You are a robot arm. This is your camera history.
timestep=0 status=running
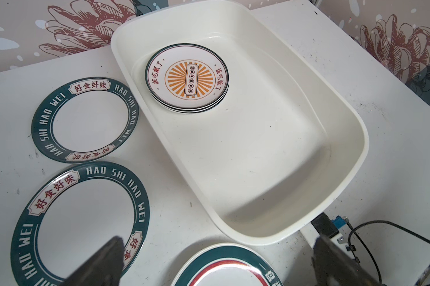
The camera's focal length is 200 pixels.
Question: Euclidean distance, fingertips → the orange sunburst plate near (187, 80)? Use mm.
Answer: 385 millimeters

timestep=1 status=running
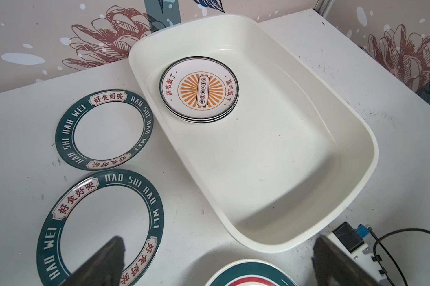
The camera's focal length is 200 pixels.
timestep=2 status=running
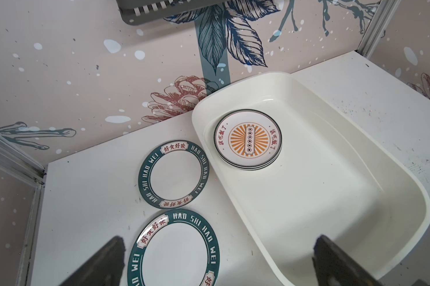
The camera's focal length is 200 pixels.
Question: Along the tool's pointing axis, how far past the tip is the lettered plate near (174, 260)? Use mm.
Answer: 184 millimeters

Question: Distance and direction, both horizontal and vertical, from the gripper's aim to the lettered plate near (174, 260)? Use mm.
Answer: left 84 millimeters, down 301 millimeters

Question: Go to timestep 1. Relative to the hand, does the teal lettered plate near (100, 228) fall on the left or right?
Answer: left

